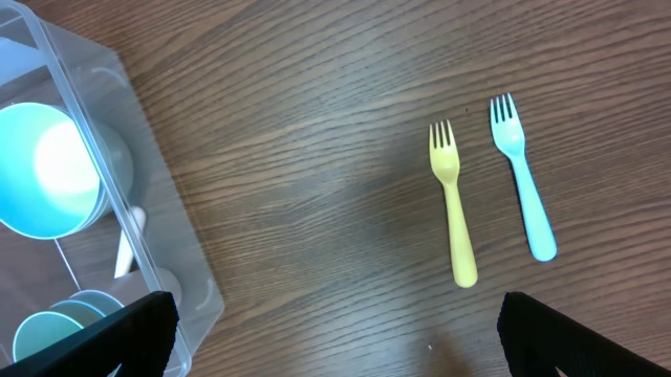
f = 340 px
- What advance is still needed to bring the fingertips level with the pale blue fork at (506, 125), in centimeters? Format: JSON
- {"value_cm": 22.3}
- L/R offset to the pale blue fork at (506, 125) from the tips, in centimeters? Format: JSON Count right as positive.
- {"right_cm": 15.2}
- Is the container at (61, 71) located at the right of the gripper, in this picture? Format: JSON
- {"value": false}
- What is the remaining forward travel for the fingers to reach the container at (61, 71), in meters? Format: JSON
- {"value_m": 0.183}
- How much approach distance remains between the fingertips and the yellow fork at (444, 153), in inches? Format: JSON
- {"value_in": 8.8}
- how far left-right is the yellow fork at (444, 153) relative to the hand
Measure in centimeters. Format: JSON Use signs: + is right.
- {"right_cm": 10.0}
